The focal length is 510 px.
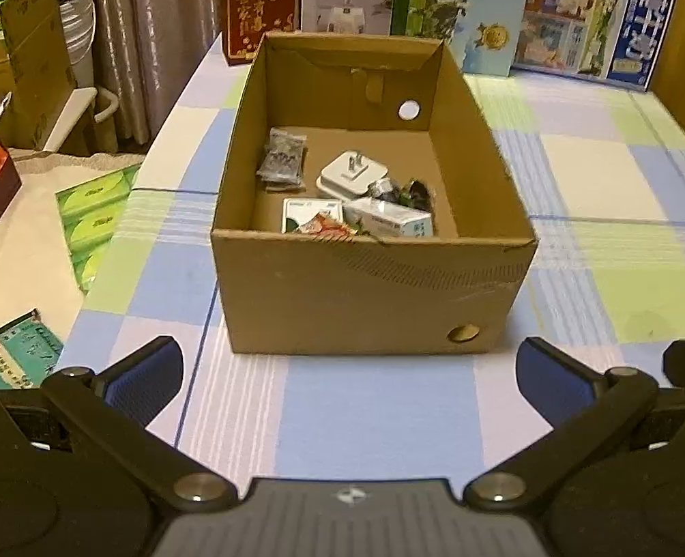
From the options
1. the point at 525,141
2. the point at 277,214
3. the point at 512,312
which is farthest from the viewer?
the point at 525,141

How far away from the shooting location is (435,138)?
0.586 meters

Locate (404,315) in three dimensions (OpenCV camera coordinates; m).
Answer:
(0.044, 0.027, 0.367)

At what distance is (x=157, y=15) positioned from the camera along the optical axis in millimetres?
1492

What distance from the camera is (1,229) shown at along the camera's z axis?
84.5 centimetres

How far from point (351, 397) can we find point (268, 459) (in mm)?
80

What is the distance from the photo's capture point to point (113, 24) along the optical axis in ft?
4.805

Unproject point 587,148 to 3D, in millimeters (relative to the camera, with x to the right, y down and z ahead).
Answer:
(342, -174, 635)

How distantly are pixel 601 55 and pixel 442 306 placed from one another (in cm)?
65.6

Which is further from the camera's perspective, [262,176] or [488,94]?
[488,94]

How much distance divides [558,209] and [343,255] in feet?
1.120

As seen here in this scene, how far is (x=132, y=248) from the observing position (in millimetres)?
472

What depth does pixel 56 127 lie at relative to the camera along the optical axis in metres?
1.179

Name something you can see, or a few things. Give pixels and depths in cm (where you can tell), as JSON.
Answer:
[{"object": "checked tablecloth", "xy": [602, 166], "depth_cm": 60.8}, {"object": "green pack", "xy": [93, 221], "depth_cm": 74.3}, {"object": "red wrapper", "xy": [326, 226]}, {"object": "dark packet", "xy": [284, 156], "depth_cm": 53.9}, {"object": "cardboard box", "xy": [374, 221], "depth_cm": 41.3}]

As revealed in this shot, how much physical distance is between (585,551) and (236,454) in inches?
12.87

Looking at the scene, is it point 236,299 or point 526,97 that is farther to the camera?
point 526,97

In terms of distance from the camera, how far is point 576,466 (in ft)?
0.219

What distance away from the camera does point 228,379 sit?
1.264ft
